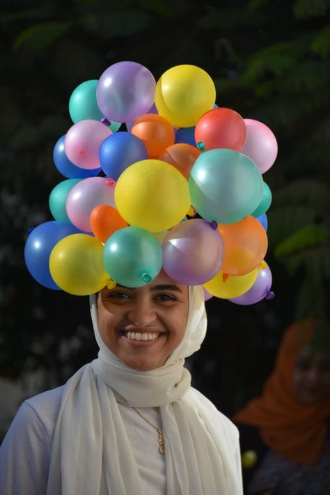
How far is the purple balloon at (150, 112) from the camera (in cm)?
385.1
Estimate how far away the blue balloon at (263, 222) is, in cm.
399.1
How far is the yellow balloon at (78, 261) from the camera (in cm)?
346.0
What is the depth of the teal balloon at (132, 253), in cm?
333.9
